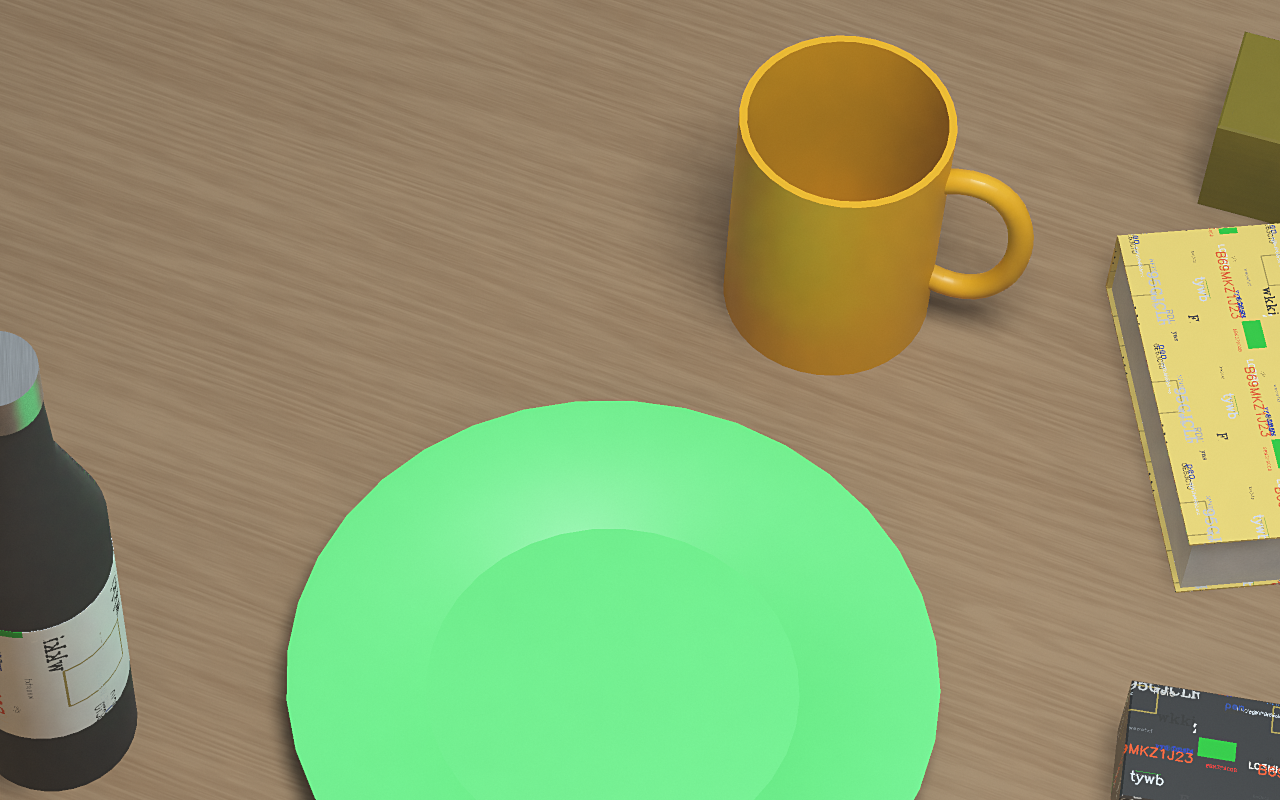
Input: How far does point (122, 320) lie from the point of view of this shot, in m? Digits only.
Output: 1.53
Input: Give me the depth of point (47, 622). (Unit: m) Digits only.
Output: 1.31
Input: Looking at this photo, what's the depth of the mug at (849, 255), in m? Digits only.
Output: 1.46
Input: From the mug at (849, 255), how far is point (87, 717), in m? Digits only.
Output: 0.34
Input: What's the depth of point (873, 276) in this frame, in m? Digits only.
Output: 1.47
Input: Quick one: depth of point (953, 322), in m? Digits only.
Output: 1.54
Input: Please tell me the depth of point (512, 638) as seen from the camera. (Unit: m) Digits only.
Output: 1.45
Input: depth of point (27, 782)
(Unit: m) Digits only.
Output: 1.41
